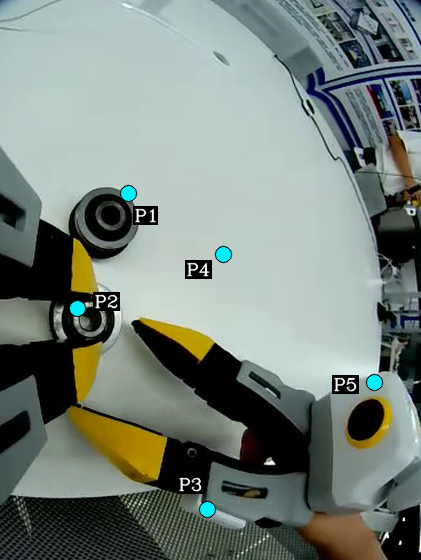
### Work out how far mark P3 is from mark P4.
202 mm

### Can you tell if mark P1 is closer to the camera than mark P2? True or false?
False

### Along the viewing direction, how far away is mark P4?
230 mm

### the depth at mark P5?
98 mm

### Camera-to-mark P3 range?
69 mm

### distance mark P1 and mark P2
95 mm

